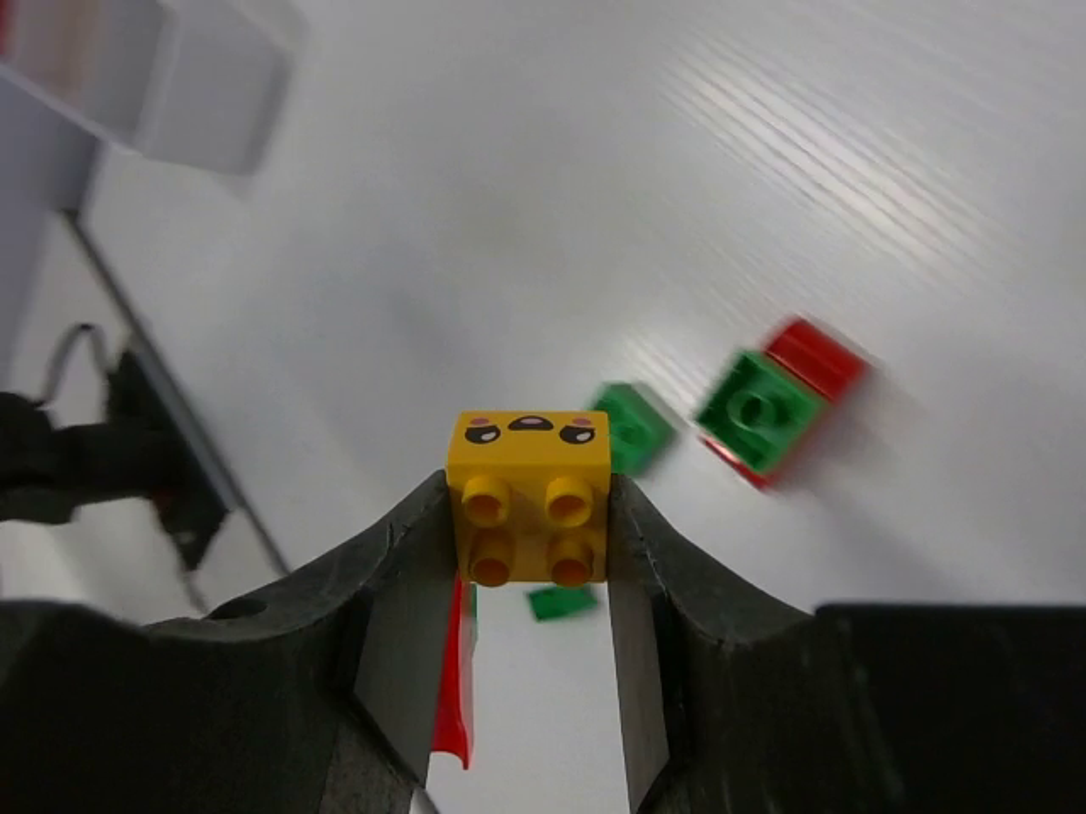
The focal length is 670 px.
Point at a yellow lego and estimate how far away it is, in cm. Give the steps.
Location: (526, 473)
Edges: (528, 414), (528, 580)
Size in the image = 580 - 414 = 166 px
Actual size ≈ 3.4 cm
Depth = focal length × actual size / size in the image = 670 × 3.4 / 166 = 13.7 cm
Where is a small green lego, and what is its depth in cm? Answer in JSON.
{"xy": [552, 602], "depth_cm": 31.7}
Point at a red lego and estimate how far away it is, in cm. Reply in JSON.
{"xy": [453, 733], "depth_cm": 15.5}
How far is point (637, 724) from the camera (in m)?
0.086
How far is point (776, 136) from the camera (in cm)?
24.8
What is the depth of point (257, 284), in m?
0.437
